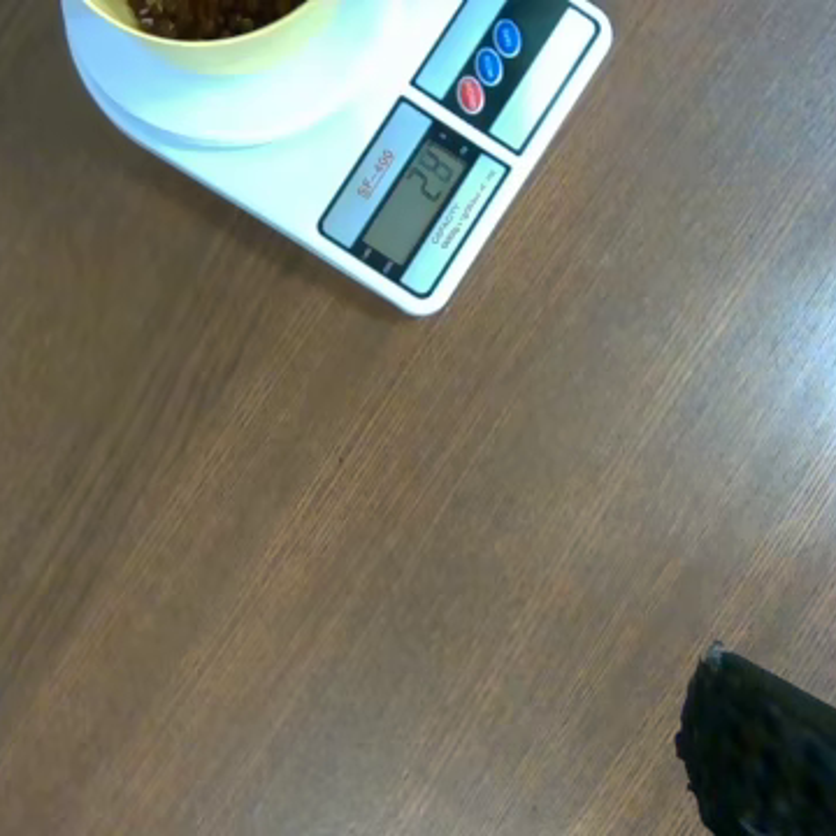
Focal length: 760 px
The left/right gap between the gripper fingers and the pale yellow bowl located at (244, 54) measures 0.038 metres to the left.
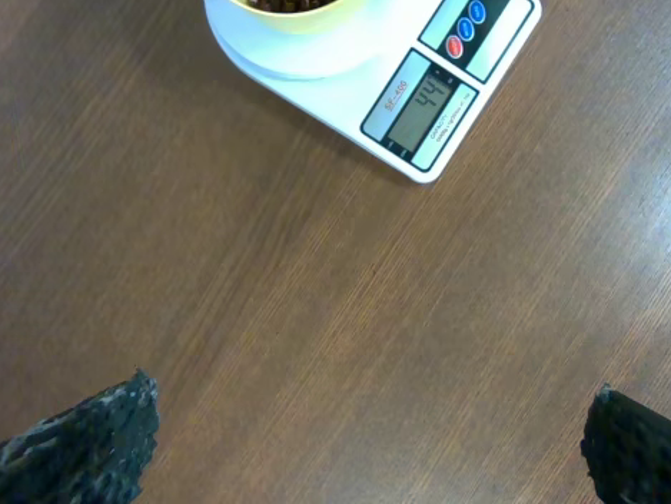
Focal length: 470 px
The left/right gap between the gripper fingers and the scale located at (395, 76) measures 0.012 metres to the right.
